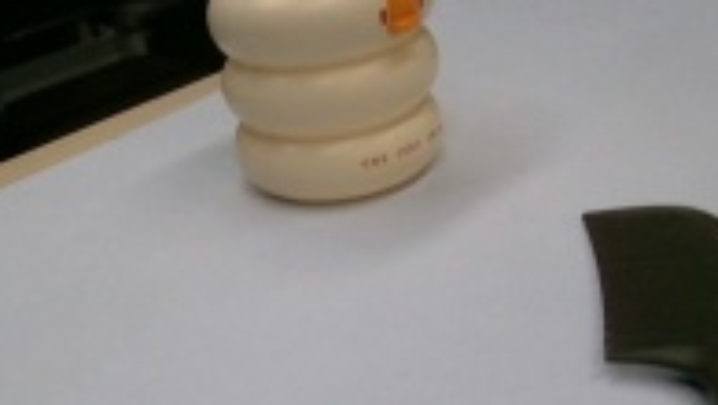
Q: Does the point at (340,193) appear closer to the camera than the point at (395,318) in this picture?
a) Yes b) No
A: b
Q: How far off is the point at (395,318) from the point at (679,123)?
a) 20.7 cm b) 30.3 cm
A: a
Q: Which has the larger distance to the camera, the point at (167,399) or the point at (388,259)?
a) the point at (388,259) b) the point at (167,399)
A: a
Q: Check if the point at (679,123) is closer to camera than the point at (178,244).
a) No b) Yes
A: a
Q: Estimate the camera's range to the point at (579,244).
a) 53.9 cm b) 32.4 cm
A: b
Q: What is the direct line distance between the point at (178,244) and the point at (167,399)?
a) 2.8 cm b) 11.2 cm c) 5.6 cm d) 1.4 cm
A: b
